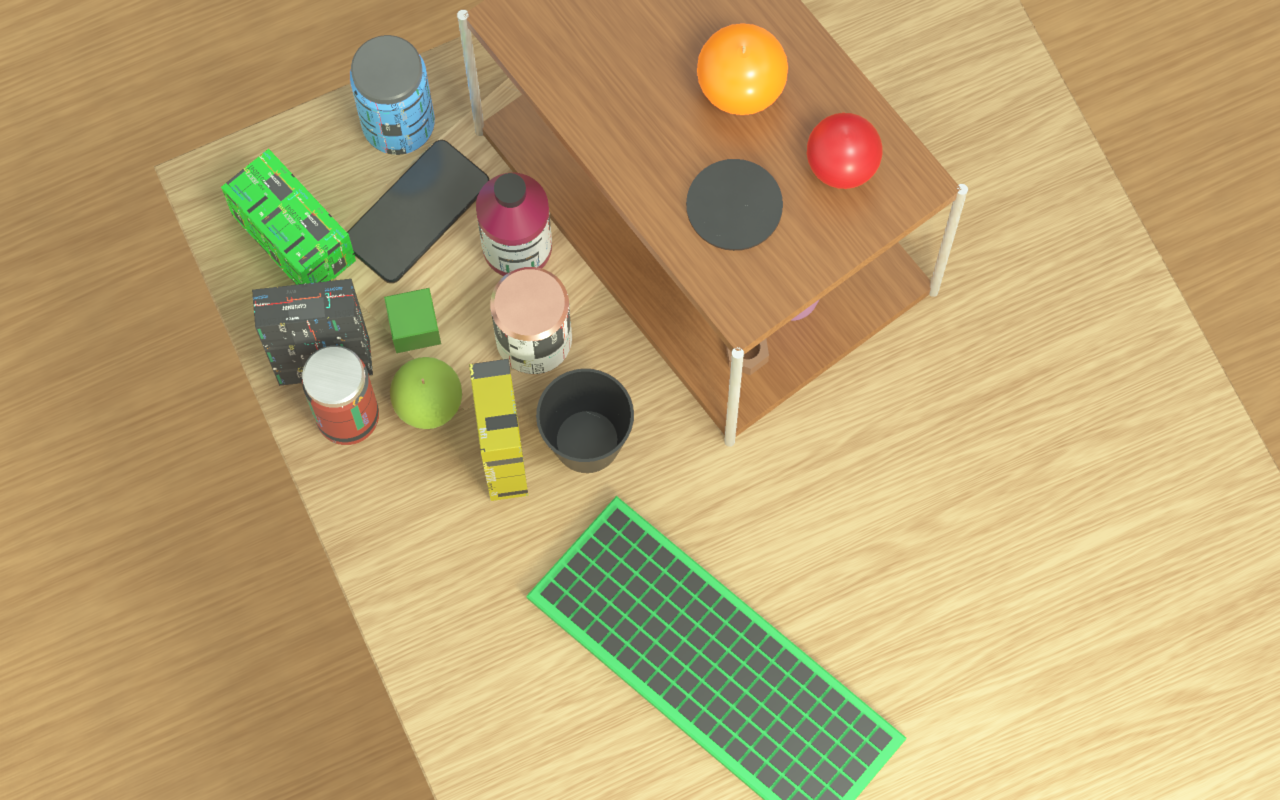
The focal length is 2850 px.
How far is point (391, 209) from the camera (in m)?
2.810
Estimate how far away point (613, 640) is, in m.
2.671
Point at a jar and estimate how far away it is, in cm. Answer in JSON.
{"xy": [340, 395], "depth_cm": 262.2}
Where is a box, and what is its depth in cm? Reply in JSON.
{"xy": [498, 429], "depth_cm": 257.6}
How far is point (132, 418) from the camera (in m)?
3.492
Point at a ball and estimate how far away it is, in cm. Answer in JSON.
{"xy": [844, 150], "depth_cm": 247.3}
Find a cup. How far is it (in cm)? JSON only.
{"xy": [585, 418], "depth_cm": 275.0}
